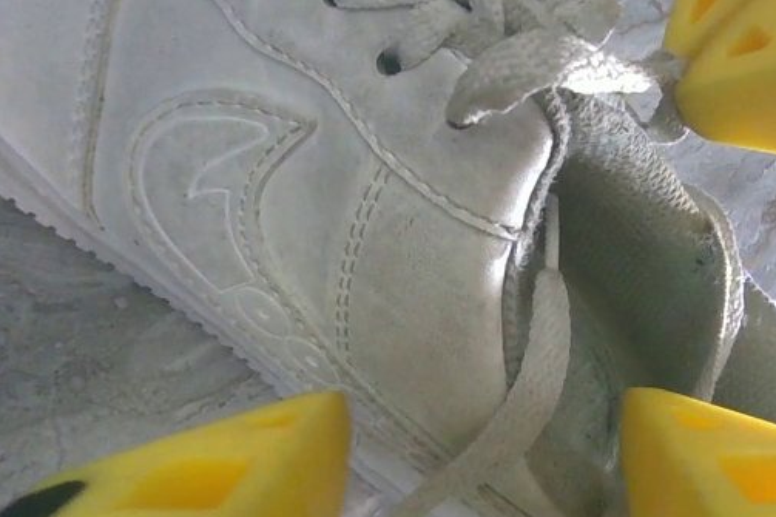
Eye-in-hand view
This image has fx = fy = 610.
fingertips—the white sneaker at (238,135) distance? (Unit: mm)

60

